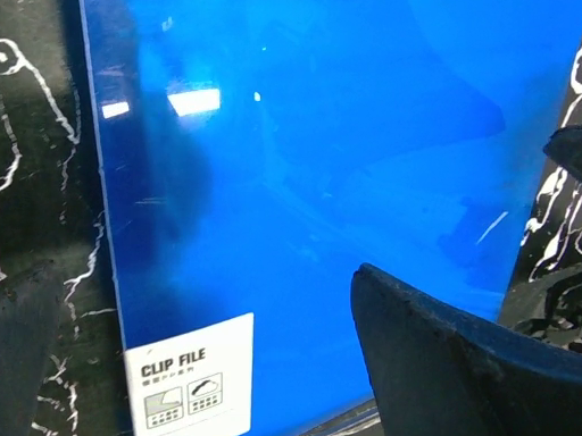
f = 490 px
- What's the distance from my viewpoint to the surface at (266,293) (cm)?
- It's roughly 23 centimeters from the lens.
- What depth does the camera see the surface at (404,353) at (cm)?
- Approximately 11 centimeters.
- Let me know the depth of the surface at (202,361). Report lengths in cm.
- I'd estimate 21 centimeters.
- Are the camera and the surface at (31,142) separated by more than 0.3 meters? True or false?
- false
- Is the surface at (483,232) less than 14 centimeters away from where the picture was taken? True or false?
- false
